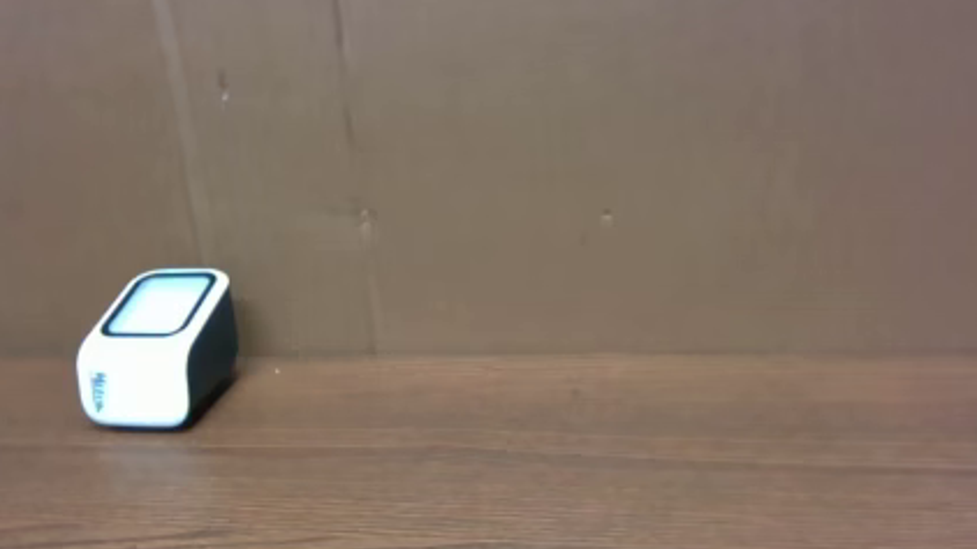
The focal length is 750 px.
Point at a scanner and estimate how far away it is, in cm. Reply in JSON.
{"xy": [156, 348], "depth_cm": 53.8}
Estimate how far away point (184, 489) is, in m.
0.482
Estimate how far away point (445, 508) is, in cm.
44.1
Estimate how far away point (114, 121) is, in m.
0.614
